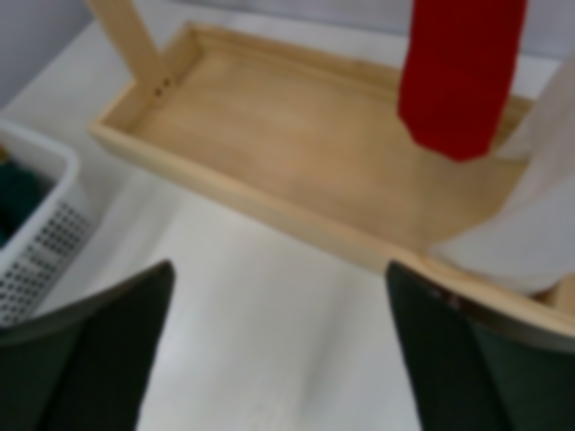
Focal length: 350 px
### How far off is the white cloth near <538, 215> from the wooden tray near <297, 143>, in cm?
30.8cm.

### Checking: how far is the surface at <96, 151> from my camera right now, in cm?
51.2cm.

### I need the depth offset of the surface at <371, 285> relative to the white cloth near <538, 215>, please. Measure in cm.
16.9cm.

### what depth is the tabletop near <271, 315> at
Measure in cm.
36.0cm.

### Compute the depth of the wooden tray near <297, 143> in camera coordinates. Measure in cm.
45.5cm.

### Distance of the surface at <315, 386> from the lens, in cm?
32.4cm.

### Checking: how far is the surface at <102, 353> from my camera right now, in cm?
9.1cm.

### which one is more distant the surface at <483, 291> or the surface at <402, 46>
The surface at <402, 46>.

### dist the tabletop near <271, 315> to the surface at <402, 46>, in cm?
43.0cm.

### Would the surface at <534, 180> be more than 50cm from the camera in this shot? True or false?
False.

